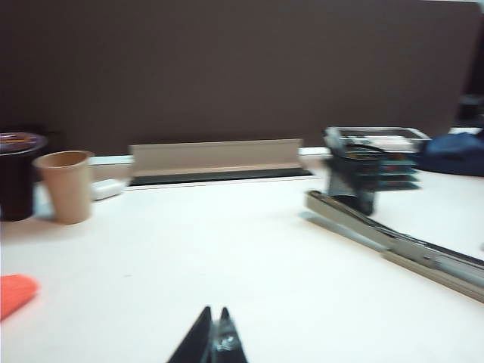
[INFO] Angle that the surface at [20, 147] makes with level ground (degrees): 10
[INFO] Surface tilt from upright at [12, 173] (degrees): 16
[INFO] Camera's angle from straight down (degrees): 68
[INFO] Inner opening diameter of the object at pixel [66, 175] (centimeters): 7
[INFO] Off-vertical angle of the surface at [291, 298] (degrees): 90
